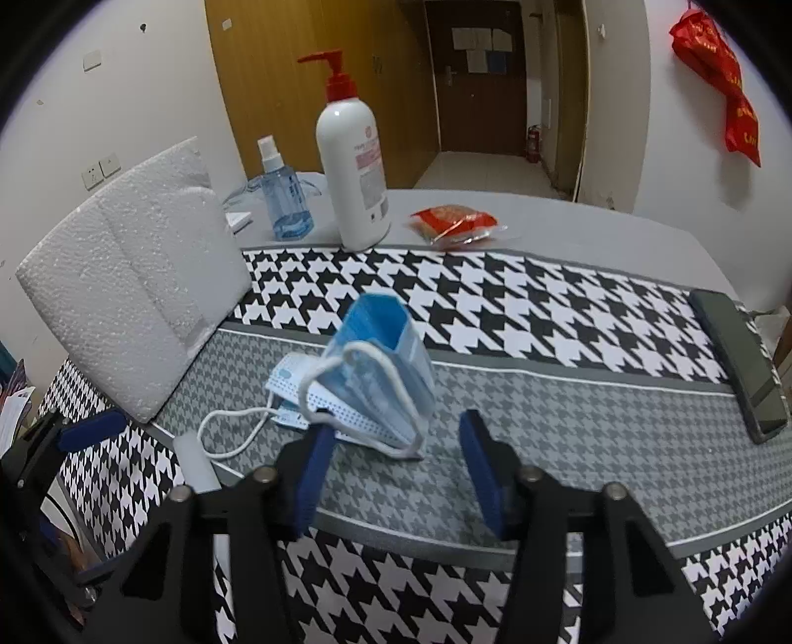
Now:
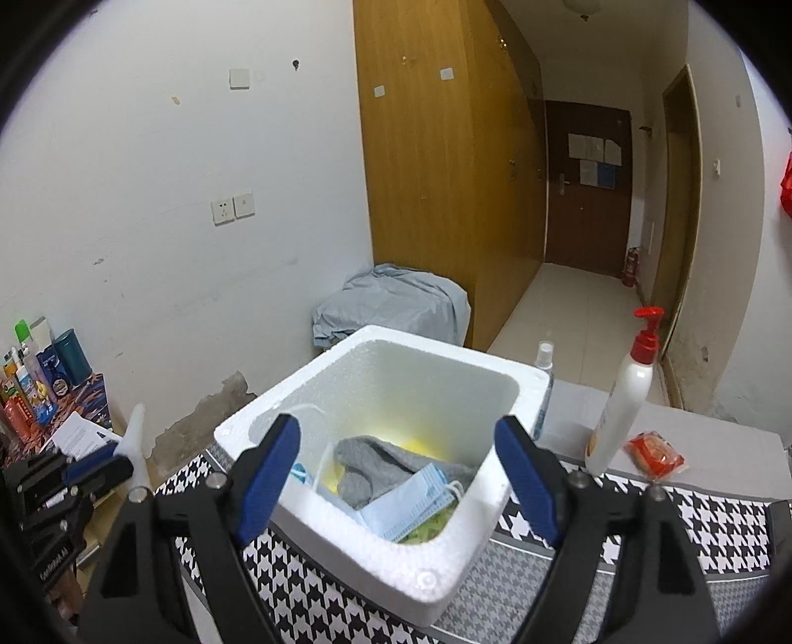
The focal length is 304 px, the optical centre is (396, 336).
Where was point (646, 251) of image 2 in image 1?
[546, 127]
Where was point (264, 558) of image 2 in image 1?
[83, 405]
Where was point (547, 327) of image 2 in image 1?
hidden
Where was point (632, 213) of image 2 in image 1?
[528, 95]
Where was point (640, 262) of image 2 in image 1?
[542, 139]
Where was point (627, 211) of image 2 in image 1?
[523, 93]
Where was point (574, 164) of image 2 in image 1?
[461, 55]
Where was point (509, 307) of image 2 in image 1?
hidden
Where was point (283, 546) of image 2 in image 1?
[94, 389]
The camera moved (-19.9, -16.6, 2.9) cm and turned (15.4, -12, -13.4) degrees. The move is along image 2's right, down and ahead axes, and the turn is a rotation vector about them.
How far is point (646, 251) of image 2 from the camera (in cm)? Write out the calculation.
In image 1: (546, 127)
Lens distortion: too large to triangulate
Estimated depth ≈ 224.9 cm
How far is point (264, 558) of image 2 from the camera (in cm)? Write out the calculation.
In image 1: (83, 405)
Lens distortion: too large to triangulate
Estimated depth ≈ 22.5 cm
